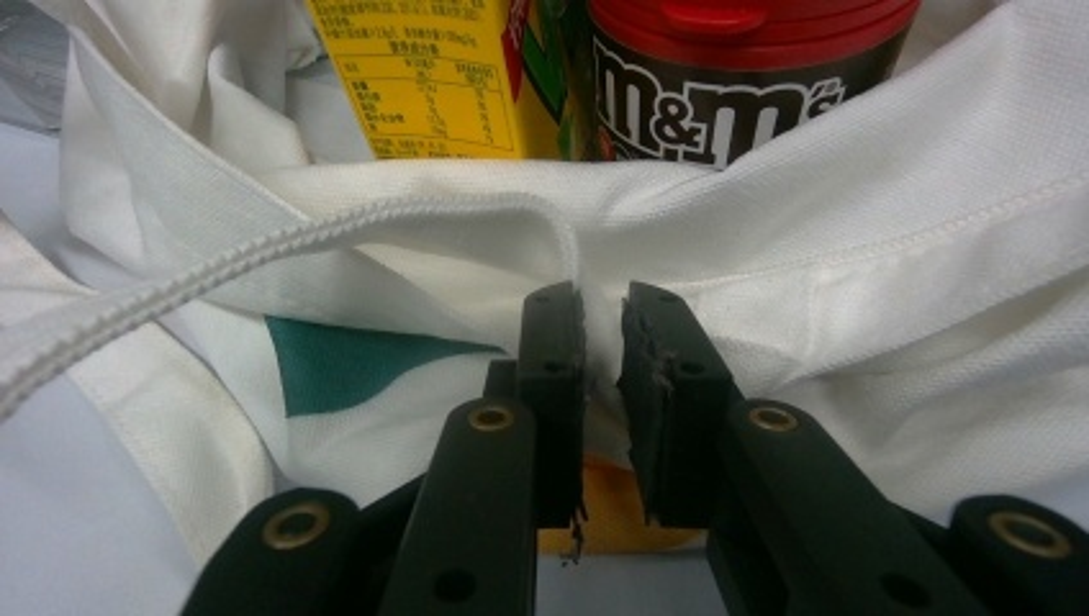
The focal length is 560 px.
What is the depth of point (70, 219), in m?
0.16
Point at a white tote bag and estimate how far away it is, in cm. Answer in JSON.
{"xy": [871, 257], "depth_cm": 8.6}
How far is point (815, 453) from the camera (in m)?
0.06
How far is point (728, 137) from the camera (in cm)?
10.9
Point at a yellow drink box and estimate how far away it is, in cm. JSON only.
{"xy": [450, 65], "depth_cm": 10.7}
